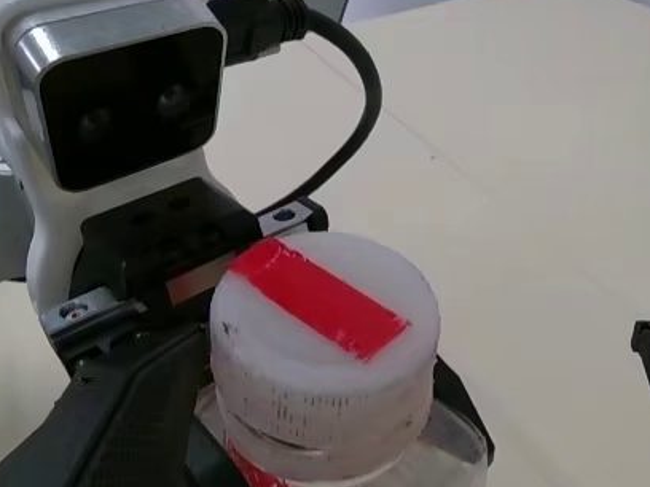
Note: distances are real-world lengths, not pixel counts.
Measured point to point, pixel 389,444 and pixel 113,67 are 3.4 inches apart.
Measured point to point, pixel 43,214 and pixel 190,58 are 2.3 inches apart.
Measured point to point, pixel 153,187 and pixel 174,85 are 1.4 inches apart.
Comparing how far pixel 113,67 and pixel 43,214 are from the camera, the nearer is pixel 113,67.
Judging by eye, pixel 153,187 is 6.6 inches from the camera.
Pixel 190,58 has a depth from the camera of 5.3 inches.
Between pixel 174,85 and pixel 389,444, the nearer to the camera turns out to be pixel 389,444.
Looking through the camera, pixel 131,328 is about 5.9 inches away.
